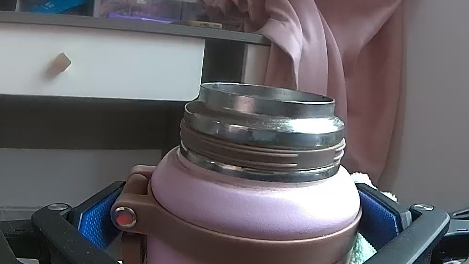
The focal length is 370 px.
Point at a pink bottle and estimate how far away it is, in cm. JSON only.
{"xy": [255, 200], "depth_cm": 9.6}
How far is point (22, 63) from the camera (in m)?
0.575
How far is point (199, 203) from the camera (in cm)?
9.6
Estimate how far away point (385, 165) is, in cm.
91.0
